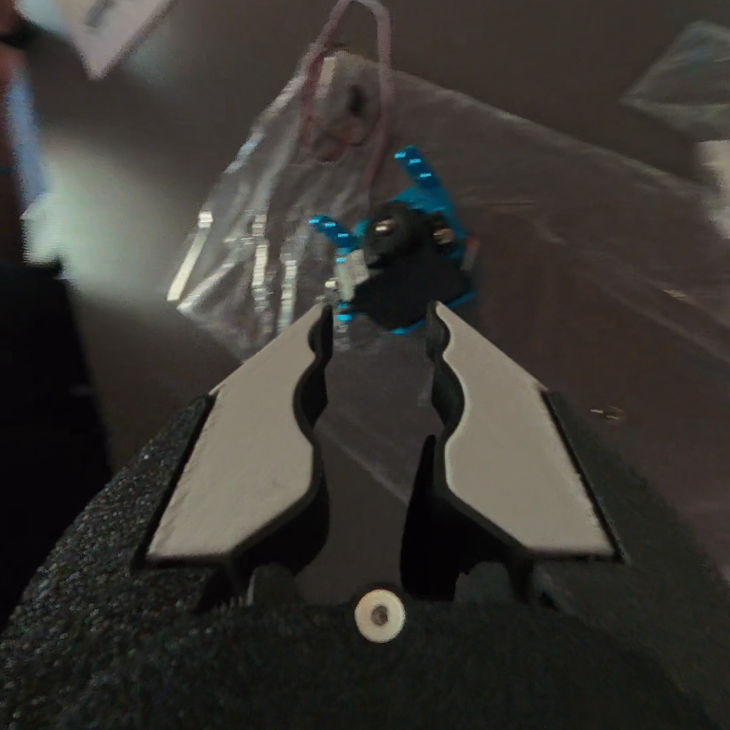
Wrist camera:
From the camera's viewpoint, the farther of the servo at (404, 261) and pixel (472, 342) is the servo at (404, 261).
The distance between the lens and pixel (639, 344) is 0.158 m.
Judging by eye, pixel (685, 713) is 0.043 m from the camera.
The distance between the lens and pixel (109, 241) is 0.297 m.
Pixel (68, 6) is more remote from the camera than pixel (411, 257) by 0.206 m.
The range from the camera to pixel (333, 500) is 0.204 m.
The servo at (404, 261) and pixel (68, 6) are 0.429 m apart.
